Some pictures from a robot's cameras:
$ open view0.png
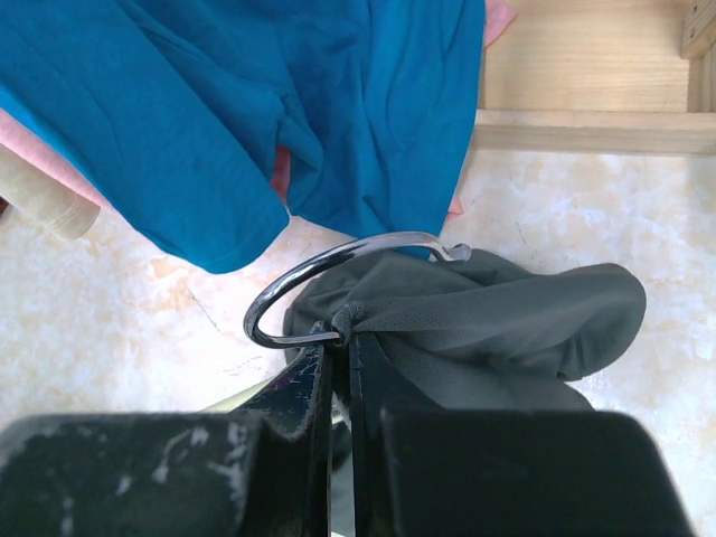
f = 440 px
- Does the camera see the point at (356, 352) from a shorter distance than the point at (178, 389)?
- Yes
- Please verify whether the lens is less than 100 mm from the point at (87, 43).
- No
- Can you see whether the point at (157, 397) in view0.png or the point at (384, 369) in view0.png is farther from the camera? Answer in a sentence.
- Of the point at (157, 397) in view0.png and the point at (384, 369) in view0.png, the one with the larger depth is the point at (157, 397) in view0.png.
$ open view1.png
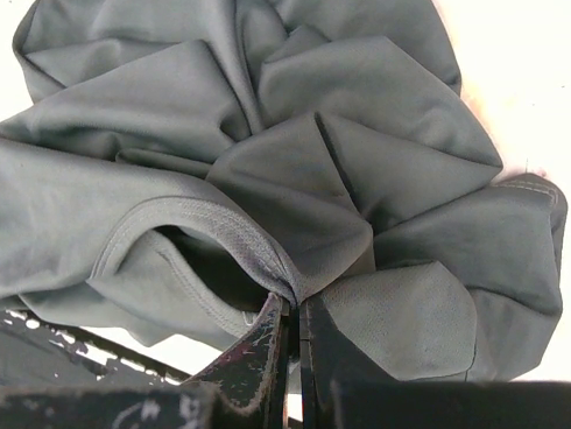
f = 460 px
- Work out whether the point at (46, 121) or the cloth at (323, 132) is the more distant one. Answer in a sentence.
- When the point at (46, 121) and the cloth at (323, 132) are compared by camera distance, the farther is the point at (46, 121).
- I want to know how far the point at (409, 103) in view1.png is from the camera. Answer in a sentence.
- In camera coordinates, the point at (409, 103) in view1.png has a depth of 215 mm.
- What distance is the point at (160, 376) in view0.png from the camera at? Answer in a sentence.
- Seen from the camera, the point at (160, 376) in view0.png lies at a depth of 510 mm.
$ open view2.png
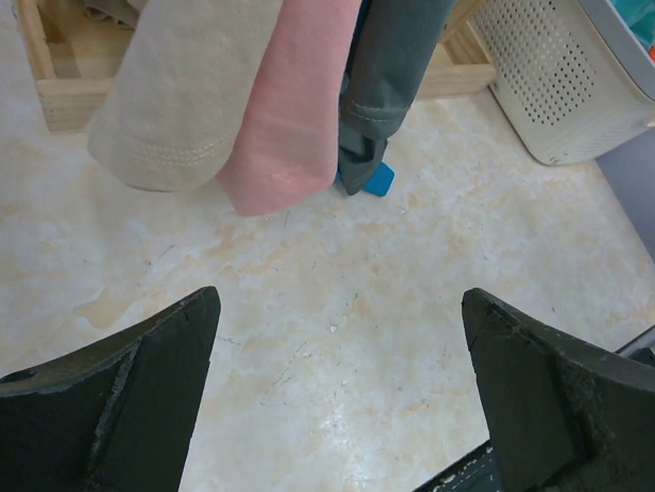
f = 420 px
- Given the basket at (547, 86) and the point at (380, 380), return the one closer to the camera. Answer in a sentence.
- Of the point at (380, 380) and the basket at (547, 86), the one nearer the lens is the point at (380, 380).
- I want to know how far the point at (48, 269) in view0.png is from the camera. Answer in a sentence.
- The point at (48, 269) in view0.png appears at a camera distance of 580 mm.
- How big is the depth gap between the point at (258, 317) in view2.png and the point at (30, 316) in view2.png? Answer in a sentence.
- The point at (258, 317) in view2.png sits deeper in the scene than the point at (30, 316) in view2.png, by 67 mm.
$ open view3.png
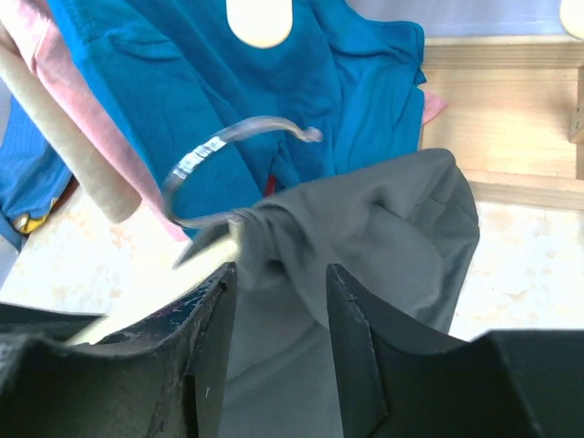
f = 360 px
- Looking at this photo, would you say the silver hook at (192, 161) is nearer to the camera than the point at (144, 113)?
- No
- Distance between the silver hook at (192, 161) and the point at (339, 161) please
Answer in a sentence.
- The distance of the silver hook at (192, 161) from the point at (339, 161) is about 255 mm.
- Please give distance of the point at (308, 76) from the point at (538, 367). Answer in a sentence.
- As the crow flies, the point at (308, 76) to the point at (538, 367) is 502 mm.
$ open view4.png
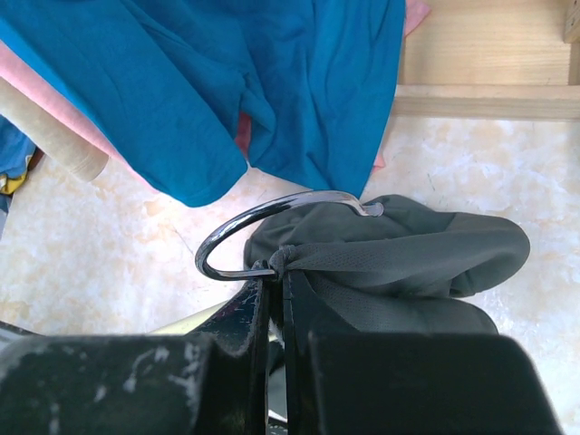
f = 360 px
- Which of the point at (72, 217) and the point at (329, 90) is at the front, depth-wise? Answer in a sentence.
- Of the point at (72, 217) and the point at (329, 90), the camera is closer to the point at (329, 90).
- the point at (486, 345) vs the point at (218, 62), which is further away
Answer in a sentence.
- Comparing the point at (218, 62) and the point at (486, 345), the more distant object is the point at (218, 62).
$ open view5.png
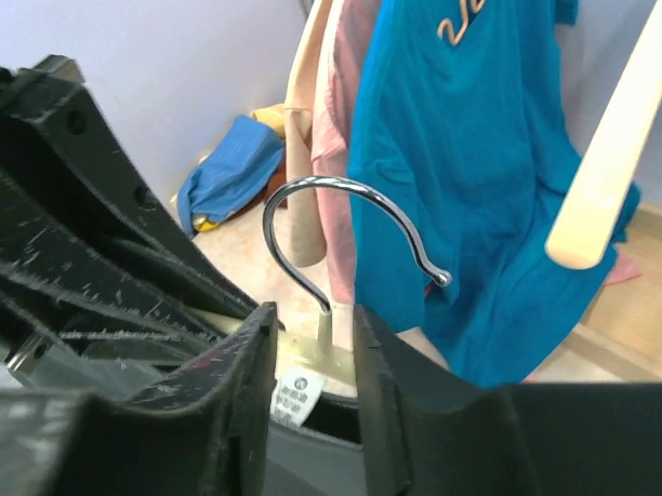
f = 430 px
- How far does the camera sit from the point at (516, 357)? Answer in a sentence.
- The photo places the point at (516, 357) at a depth of 549 mm.
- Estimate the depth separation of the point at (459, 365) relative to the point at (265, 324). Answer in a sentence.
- The point at (459, 365) sits deeper in the scene than the point at (265, 324), by 441 mm.
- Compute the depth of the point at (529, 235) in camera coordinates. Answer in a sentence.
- Looking through the camera, the point at (529, 235) is about 597 mm away.
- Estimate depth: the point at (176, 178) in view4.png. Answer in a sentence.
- Measured from the camera, the point at (176, 178) in view4.png is 279 mm away.
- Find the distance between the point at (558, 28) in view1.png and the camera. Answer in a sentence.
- The distance between the lens and the point at (558, 28) in view1.png is 222 mm.
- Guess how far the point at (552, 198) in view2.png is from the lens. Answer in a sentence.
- From the lens, the point at (552, 198) in view2.png is about 625 mm away.
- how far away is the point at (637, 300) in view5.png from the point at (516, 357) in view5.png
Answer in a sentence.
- Taking depth into account, the point at (516, 357) in view5.png and the point at (637, 300) in view5.png are 189 mm apart.
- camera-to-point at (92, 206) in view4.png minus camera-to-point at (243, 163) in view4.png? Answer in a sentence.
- Relative to the camera, the point at (92, 206) in view4.png is deeper than the point at (243, 163) in view4.png by 280 mm.
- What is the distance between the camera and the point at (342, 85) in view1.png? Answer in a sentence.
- The camera's distance to the point at (342, 85) in view1.png comes out to 221 mm.
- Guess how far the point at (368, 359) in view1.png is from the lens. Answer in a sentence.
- From the lens, the point at (368, 359) in view1.png is about 89 mm away.
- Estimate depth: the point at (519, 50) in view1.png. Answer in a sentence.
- From where the picture was taken, the point at (519, 50) in view1.png is about 229 mm away.
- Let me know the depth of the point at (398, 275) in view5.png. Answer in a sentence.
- The camera's distance to the point at (398, 275) in view5.png comes out to 410 mm.
